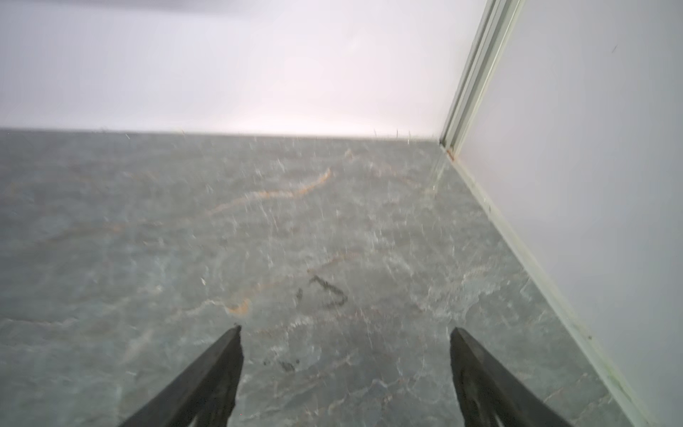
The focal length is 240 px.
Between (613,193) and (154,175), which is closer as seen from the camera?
(613,193)

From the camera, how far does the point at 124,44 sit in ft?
1.193

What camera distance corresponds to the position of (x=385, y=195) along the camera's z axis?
343mm

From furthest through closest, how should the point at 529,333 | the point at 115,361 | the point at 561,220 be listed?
1. the point at 561,220
2. the point at 529,333
3. the point at 115,361

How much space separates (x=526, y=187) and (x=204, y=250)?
0.433m

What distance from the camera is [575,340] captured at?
0.722ft

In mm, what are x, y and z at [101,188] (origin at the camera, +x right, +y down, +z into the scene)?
(-315, -21, 309)

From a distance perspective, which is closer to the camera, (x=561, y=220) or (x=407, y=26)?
(x=561, y=220)

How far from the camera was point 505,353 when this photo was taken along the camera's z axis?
0.683 feet

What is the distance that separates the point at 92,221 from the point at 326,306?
282mm

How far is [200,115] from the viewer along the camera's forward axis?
42.9cm

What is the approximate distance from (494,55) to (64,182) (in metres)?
0.656

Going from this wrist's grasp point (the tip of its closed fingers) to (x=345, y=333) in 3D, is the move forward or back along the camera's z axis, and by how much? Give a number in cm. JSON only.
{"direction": "forward", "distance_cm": 11.5}

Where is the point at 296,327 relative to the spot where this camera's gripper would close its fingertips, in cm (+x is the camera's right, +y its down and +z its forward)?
(-4.1, 4.9, 11.5)

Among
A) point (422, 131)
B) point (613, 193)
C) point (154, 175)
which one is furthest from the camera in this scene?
point (422, 131)

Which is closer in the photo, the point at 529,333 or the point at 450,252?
the point at 529,333

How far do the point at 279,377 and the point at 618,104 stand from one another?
0.408 m

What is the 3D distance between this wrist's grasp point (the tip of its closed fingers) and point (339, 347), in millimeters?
123

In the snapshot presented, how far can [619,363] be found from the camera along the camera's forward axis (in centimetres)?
24.4

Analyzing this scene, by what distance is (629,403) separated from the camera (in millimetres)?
225

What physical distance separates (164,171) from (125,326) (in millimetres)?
212

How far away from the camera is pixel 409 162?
1.335 feet

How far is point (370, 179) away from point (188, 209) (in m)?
0.247

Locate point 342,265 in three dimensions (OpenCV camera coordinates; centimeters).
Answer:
(-0.2, 6.0, 25.7)

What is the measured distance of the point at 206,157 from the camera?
373 millimetres

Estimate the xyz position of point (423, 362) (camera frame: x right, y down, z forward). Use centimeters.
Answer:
(6.6, 12.2, 19.8)

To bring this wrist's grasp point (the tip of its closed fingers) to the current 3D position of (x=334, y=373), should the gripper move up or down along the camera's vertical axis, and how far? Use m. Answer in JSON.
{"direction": "down", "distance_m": 0.073}
